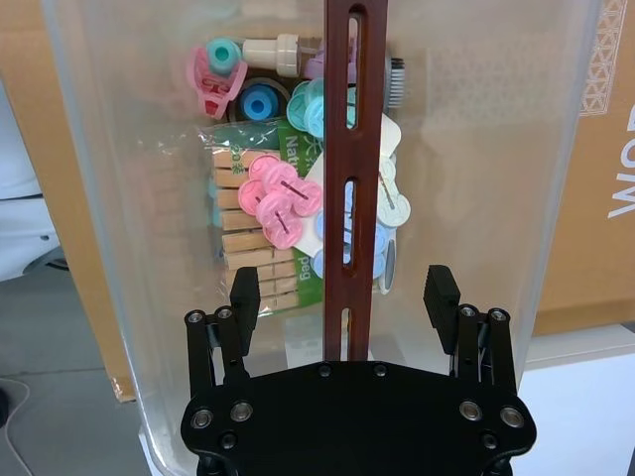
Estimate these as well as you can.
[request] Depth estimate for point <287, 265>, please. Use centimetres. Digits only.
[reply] 29.2
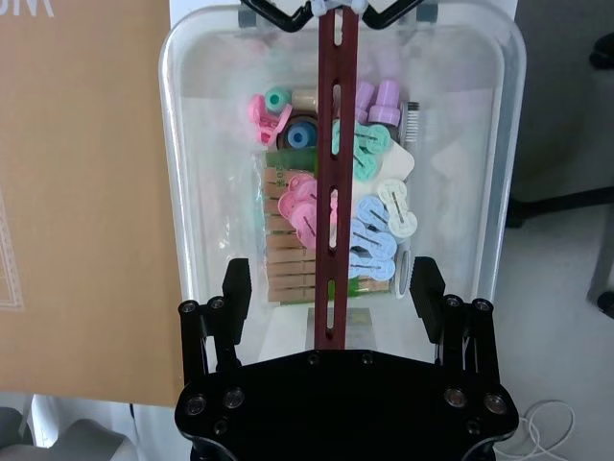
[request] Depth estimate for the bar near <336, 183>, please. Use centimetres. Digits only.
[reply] 19.6
